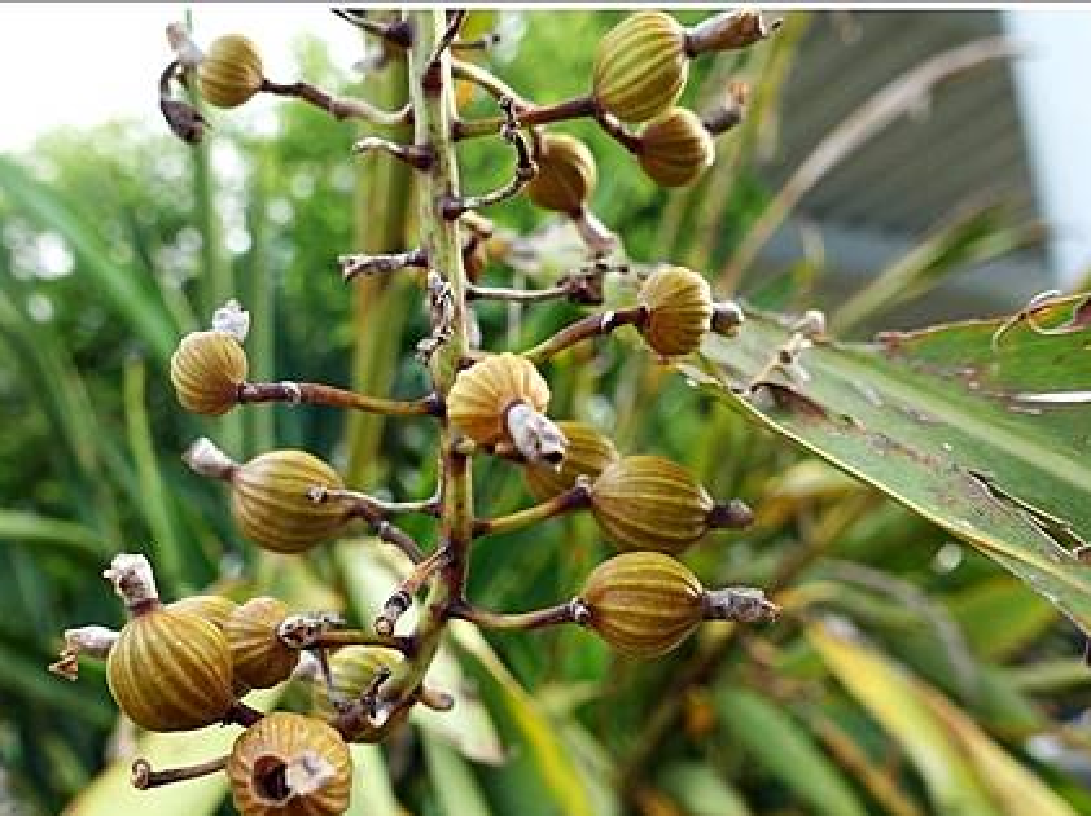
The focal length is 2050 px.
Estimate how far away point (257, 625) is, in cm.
26.1
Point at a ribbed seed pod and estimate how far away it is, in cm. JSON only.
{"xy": [291, 775], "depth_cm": 23.8}
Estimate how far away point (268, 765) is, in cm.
24.1
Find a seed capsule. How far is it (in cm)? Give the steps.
Location: (167, 656)
Endpoints: (120, 555), (198, 726)
Size in pixels = sqrt((198 - 120)**2 + (726 - 555)**2) = 188 px
True size ~ 2.3 cm
Depth = focal length * true size / size in pixels = 2050 * 2.3 / 188 = 25.1 cm
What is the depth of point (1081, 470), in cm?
29.3
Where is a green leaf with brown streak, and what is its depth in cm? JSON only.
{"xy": [1056, 454], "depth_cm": 29.9}
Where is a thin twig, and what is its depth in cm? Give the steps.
Location: (340, 104)
Endpoints: (263, 84), (410, 120)
Size in pixels = sqrt((410 - 263)**2 + (120 - 84)**2) = 151 px
True size ~ 2.2 cm
Depth = focal length * true size / size in pixels = 2050 * 2.2 / 151 = 29.9 cm
